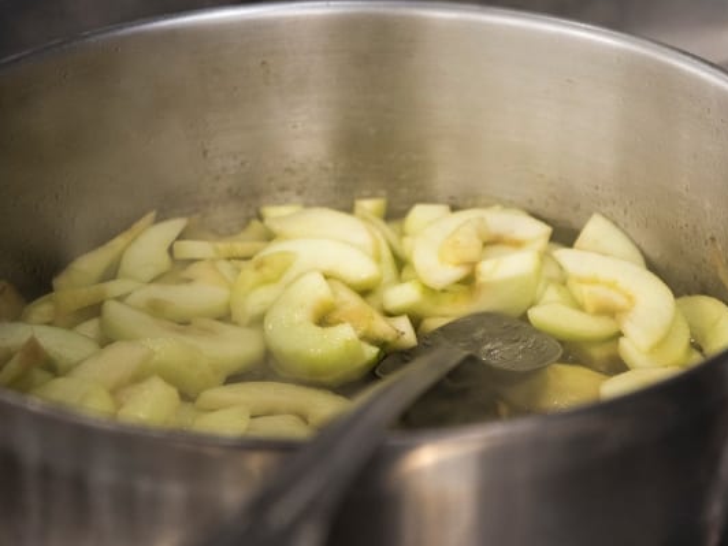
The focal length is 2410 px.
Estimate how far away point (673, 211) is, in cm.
117.6
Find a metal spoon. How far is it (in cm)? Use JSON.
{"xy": [323, 481], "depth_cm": 80.9}
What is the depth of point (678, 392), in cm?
86.7
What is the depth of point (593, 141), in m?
1.190
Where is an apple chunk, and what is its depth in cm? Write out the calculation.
Location: (621, 294)
Edge pixels: (556, 251), (669, 327)
Apparent size = √((669 - 556)² + (327 - 251)²) = 136 px
Real size ≈ 6.5 cm
Depth = focal length · real size / apparent size = 2410 · 6.5 / 136 = 115.2 cm
